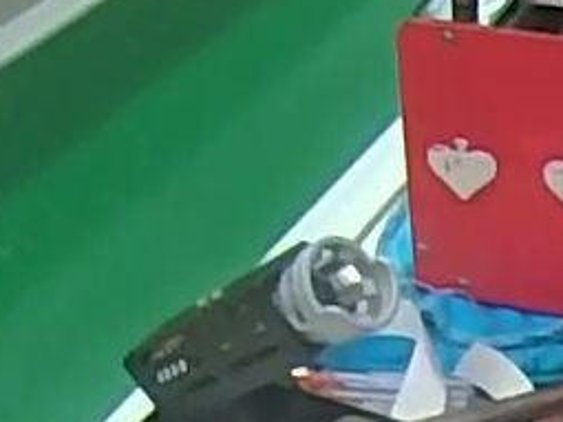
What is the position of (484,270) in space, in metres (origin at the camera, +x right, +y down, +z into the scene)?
(0.094, 0.028, 0.608)

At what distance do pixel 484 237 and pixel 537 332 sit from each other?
5.2cm

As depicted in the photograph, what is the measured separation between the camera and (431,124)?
574mm

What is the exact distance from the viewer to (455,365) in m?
0.59

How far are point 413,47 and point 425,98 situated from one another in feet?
0.08

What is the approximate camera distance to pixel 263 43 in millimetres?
1089

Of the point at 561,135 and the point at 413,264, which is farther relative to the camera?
the point at 413,264

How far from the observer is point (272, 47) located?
1087 mm

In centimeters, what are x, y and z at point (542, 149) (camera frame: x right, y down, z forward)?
(11.0, -2.6, 55.5)

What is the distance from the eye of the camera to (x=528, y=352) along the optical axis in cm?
57.5

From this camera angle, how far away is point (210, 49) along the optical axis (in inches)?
42.43

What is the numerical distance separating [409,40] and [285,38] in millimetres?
540

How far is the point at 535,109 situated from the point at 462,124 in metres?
0.04

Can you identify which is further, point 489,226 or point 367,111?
point 367,111

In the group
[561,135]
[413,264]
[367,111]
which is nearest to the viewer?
[561,135]

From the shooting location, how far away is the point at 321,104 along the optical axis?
110.6 cm

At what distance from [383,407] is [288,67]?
1.836ft

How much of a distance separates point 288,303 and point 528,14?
213 mm

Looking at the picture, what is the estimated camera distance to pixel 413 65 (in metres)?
0.56

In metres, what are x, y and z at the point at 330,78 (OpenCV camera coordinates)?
(0.040, -0.110, 1.099)

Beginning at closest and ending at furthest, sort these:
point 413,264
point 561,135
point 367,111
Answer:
point 561,135 < point 413,264 < point 367,111

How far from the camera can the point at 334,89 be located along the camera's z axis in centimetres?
110.2

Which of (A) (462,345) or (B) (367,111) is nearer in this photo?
(A) (462,345)
